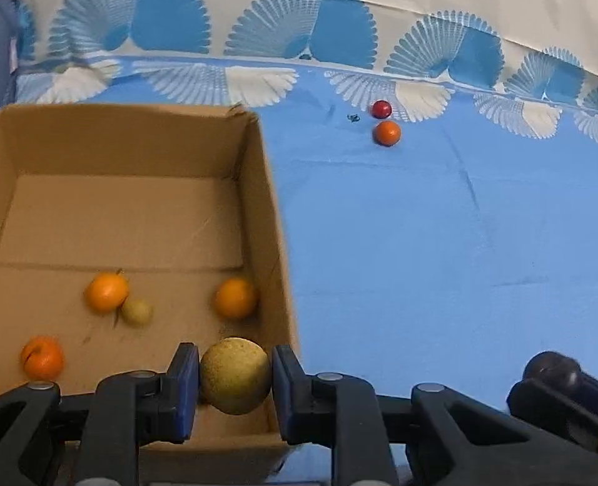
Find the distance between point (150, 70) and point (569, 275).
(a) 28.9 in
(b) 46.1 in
a
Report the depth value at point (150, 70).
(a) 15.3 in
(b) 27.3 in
b
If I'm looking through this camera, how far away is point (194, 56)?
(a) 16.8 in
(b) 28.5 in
b
